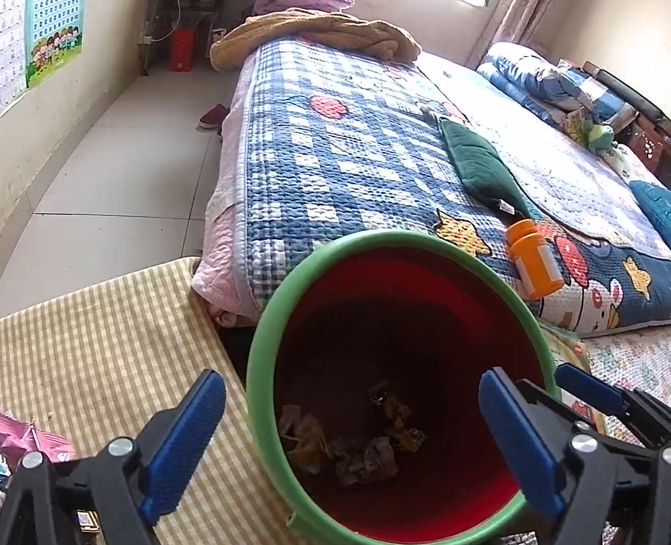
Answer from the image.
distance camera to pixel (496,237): 48.9 cm.
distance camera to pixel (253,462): 24.6 cm.
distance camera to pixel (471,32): 210.1 cm.
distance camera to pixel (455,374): 35.7 cm.
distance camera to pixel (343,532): 16.5 cm.
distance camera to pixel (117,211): 94.8 cm.
